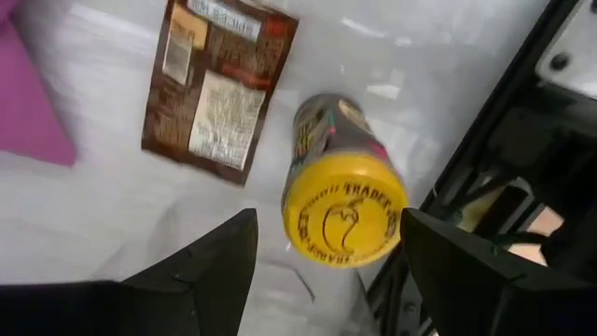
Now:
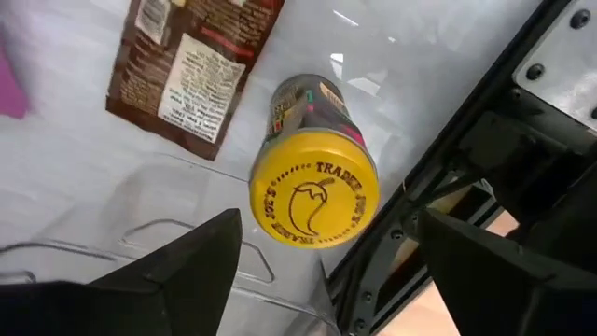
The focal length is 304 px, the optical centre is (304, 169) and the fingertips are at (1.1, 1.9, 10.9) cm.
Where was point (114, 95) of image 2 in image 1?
[148, 137]
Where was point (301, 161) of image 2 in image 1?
[329, 184]
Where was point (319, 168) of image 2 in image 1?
[347, 190]
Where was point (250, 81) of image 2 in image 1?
[271, 108]
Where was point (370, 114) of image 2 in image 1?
[392, 121]
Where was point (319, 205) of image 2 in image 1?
[351, 225]
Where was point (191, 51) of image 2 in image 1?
[214, 88]
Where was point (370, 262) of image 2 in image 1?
[408, 274]
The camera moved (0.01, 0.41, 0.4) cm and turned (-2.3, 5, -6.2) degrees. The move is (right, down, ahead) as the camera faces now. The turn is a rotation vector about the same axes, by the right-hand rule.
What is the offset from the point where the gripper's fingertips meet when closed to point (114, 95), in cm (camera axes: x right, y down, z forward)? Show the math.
Match in image 1: (148, 137)
Lens distortion: small
Without the rotation = (148, 137) rotated by (2.3, -5, 6.2) degrees = (117, 104)
Shift in y = 104 - 95 = 9 px, too small to triangulate
Depth by eye ~ 19.7 cm
Right of the camera ~ -12.5 cm
Down from the camera ~ -4.9 cm
From the fingertips = (right, down, depth) - fingertips = (-12.5, -4.9, 19.7) - (1.1, 1.9, 10.9) = (-13.6, -6.8, 8.8) cm
Between the fingers? no
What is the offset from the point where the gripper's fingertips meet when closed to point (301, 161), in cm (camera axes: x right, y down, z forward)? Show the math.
Match in image 1: (329, 184)
Lens distortion: small
Without the rotation = (329, 184) rotated by (2.3, -5, 6.2) degrees = (301, 173)
Shift in y = 173 - 161 = 12 px
Pixels from centre = 173 - 169 = 4 px
Depth = (focal length * move down - pixels from centre * move ahead) / shift = (304 * 0.41 - 4 * 0.4) / 12 = (124.64 - 1.6) / 12 = 123.04 / 12 = 10.3 cm
Right of the camera = (x - centre x) * depth / focal length = (301 - 304) * 10.3 / 304 = -0.1 cm
Down from the camera = (y - centre y) * depth / focal length = (161 - 169) * 10.3 / 304 = -0.3 cm
From the fingertips = (right, down, depth) - fingertips = (-0.1, -0.3, 10.3) - (1.1, 1.9, 10.9) = (-1.2, -2.2, -0.6) cm
Between the fingers? no
